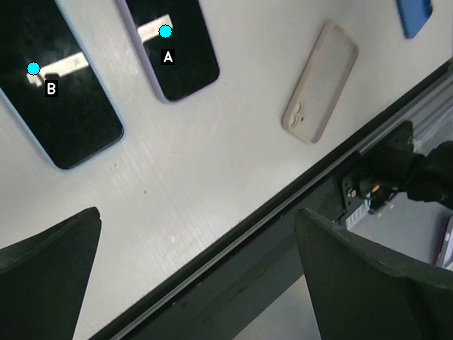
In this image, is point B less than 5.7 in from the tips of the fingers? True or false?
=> false
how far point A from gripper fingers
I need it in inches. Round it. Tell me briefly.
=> Distance is 9 in.
